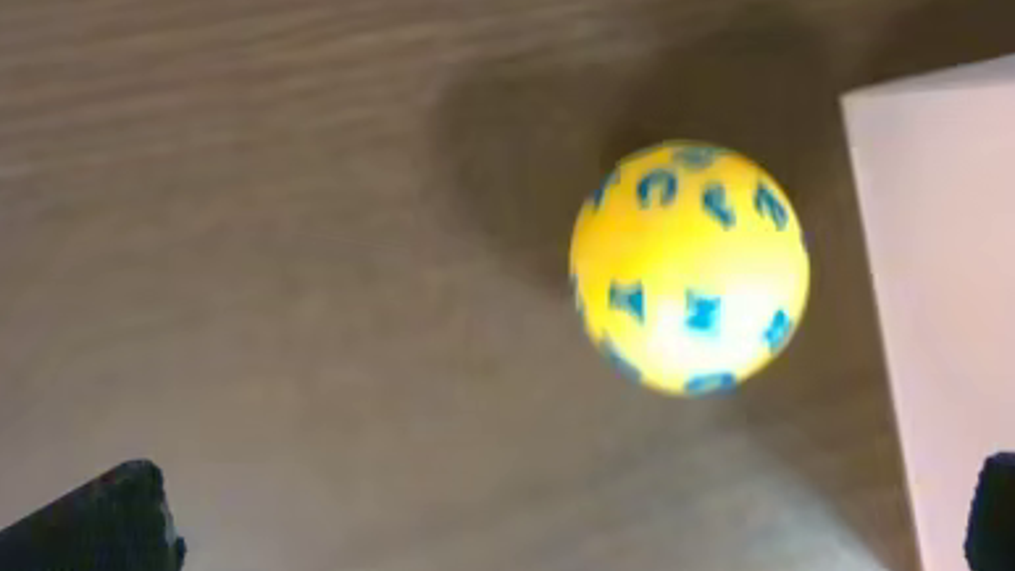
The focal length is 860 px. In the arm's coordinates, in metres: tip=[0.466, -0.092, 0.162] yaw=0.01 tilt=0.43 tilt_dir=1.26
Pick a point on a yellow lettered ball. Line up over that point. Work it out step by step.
Yellow lettered ball: at (692, 269)
Spot straight below the gripper: (499, 281)
Offset right in the image ~ 0.043 m
Offset up in the image ~ 0.012 m
Image right, in the arm's axes = (cos(yaw), sin(yaw)) = (cos(0.01), sin(0.01)) = (1.000, 0.010)
Image up, in the arm's axes = (-sin(yaw), cos(yaw)) = (-0.010, 1.000)
Move = offset right * image right + offset up * image up = 0.043 * (1.000, 0.010) + 0.012 * (-0.010, 1.000) = (0.043, 0.012) m
New position = tip + move = (0.466, -0.092) + (0.043, 0.012) = (0.509, -0.080) m
Distance to move = sqrt(0.043**2 + 0.012**2) = 0.045 m
Lined up before moving (within 0.02 m)? 0.045 >= 0.02, so no
